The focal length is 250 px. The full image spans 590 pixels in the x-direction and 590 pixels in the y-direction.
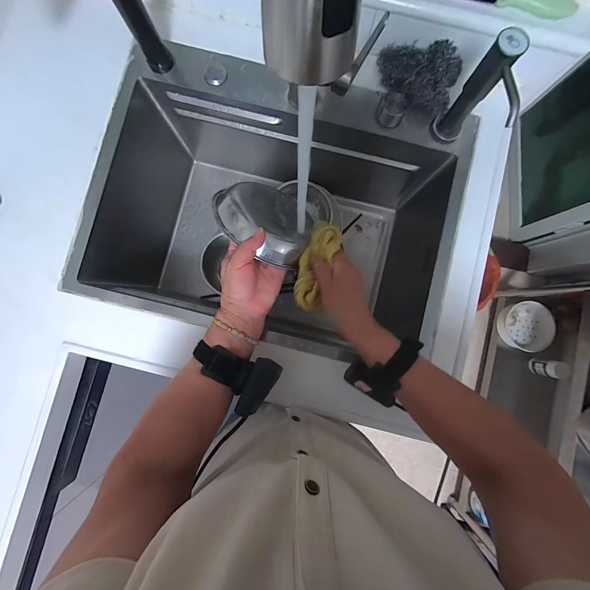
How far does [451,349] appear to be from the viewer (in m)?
0.397

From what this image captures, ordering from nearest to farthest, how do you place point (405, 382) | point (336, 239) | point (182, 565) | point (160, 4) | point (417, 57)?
point (182, 565) < point (405, 382) < point (336, 239) < point (417, 57) < point (160, 4)

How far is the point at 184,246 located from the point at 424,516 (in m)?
0.641

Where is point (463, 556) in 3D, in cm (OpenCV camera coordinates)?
(10.4, 16.2, 15.6)

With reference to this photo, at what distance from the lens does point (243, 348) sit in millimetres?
311

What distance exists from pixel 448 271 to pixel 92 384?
0.645 metres

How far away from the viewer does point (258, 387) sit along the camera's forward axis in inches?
12.25

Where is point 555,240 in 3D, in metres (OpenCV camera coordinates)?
(1.243, -0.258, 1.202)

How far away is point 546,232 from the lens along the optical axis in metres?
1.233

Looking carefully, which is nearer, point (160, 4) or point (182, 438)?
point (182, 438)

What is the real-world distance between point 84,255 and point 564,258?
1778 millimetres

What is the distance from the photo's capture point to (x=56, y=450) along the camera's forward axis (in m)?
0.420

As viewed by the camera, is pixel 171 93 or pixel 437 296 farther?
pixel 171 93

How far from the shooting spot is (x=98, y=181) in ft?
1.374

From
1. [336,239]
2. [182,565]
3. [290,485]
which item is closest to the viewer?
[182,565]

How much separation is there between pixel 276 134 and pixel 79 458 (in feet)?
2.314

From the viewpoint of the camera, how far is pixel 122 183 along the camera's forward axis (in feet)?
1.511

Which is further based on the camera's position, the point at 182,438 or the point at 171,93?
the point at 171,93

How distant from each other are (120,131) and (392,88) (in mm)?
460

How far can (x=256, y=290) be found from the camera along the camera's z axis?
32.4 cm

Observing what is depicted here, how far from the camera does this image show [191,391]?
0.277 meters

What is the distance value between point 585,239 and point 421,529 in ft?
4.996

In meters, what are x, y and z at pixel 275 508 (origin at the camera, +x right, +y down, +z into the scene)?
(-0.014, 0.158, 0.186)
